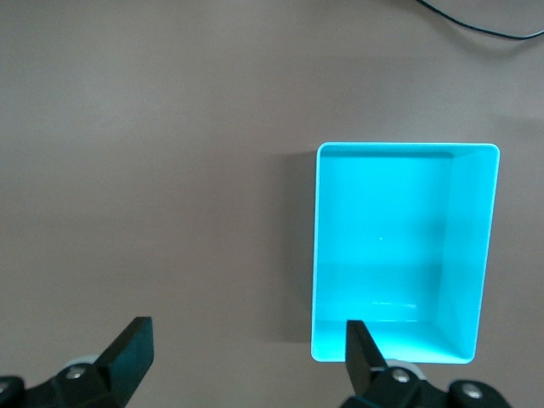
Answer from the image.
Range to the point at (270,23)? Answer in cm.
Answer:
50.1 cm
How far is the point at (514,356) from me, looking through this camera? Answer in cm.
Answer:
58.7 cm
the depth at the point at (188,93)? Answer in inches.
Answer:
20.5 in
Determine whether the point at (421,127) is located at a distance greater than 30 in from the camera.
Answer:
no
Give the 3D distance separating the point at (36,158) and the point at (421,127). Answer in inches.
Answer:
24.9 in
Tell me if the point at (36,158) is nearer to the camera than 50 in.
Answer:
yes
